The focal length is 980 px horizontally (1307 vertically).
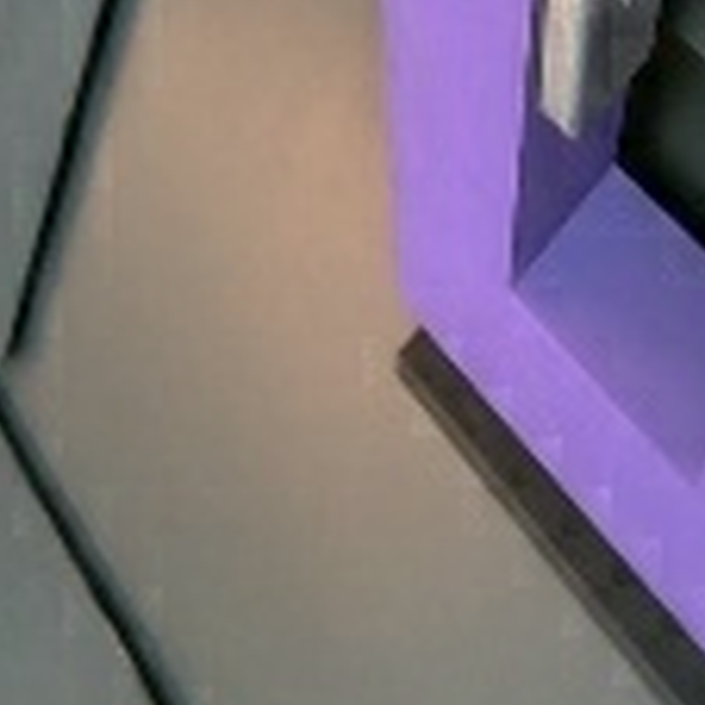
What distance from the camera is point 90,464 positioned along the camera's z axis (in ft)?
1.124

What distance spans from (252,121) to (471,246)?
0.405 ft

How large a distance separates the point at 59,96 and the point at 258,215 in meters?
0.081

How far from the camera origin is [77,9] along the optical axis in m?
0.301

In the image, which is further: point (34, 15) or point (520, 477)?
point (34, 15)

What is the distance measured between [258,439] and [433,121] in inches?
5.78

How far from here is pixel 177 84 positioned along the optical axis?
0.295 metres

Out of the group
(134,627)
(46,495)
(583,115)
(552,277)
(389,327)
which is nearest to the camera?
(583,115)

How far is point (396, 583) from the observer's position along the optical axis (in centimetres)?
26.4

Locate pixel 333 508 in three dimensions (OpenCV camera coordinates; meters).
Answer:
(-0.005, 0.031, 0.275)

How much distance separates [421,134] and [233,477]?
15.4 centimetres

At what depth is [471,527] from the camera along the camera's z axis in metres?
0.246

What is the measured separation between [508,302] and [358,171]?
9.3cm

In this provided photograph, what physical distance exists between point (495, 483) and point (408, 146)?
0.188 feet

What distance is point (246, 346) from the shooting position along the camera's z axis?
0.289 m

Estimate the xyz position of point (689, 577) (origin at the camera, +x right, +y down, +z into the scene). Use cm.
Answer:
(5.8, 2.9, 16.8)

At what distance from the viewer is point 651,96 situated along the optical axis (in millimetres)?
196

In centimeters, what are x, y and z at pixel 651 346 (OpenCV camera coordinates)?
(5.1, -0.1, 16.4)

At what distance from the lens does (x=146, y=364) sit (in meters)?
0.319

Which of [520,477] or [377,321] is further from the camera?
[377,321]

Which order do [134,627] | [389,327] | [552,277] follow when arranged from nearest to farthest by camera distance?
[552,277], [389,327], [134,627]

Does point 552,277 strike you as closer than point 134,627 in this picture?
Yes

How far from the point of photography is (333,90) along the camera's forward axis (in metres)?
0.257
